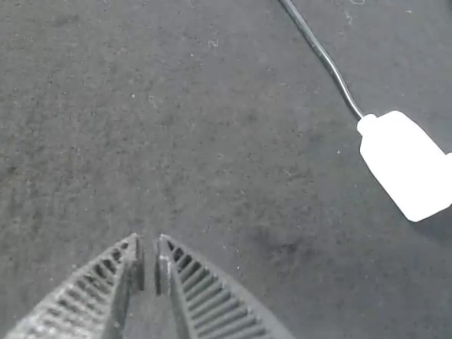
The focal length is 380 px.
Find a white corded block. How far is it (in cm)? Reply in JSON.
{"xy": [408, 165], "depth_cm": 18.3}
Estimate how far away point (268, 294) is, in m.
0.187
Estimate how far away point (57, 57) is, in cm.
25.4
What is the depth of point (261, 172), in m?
0.211
